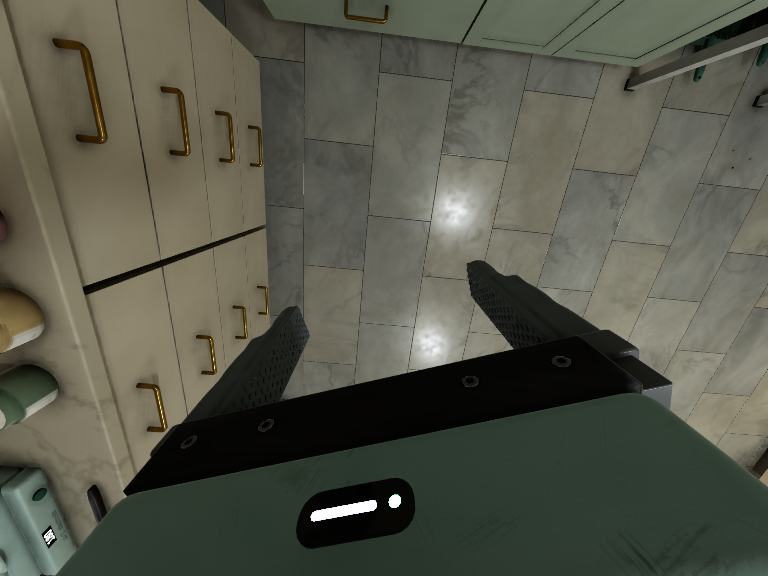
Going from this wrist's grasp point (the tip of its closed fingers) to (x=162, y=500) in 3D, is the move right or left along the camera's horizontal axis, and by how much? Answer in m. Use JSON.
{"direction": "left", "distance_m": 0.044}

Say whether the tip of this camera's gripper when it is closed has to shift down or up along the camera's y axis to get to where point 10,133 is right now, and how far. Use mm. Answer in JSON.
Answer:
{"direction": "up", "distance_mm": 177}

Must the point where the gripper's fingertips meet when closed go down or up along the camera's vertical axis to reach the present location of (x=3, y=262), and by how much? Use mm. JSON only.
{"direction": "up", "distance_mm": 41}

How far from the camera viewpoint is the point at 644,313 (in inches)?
53.00

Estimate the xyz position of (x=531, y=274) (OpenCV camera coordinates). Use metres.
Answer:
(0.664, -0.061, 1.274)

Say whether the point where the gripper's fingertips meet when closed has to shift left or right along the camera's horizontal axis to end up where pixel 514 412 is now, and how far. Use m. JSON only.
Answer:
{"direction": "right", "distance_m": 0.025}

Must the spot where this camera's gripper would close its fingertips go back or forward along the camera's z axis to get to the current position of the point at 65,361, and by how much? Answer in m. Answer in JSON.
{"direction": "forward", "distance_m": 0.222}

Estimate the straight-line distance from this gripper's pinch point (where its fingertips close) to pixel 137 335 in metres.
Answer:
0.590

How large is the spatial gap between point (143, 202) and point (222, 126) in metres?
0.356

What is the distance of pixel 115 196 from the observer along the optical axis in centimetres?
46.6

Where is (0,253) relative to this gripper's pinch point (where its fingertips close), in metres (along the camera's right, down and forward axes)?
(-0.479, -0.052, 0.168)

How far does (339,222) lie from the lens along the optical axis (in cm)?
118.7

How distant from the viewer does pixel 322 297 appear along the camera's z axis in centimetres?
130.2

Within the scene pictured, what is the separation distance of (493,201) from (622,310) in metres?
0.840

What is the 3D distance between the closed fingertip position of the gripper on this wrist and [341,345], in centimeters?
125.2

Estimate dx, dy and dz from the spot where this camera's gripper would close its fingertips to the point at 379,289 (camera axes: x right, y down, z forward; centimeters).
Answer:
(-2.1, -0.2, 110.6)

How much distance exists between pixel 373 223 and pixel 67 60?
89.6 cm

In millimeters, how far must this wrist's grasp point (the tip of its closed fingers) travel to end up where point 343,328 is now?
1202

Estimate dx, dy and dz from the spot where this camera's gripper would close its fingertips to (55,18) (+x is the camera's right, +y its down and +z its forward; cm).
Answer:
(-42.0, -35.3, 17.6)

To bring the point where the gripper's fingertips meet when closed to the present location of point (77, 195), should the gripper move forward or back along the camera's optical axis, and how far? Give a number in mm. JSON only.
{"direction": "forward", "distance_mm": 222}
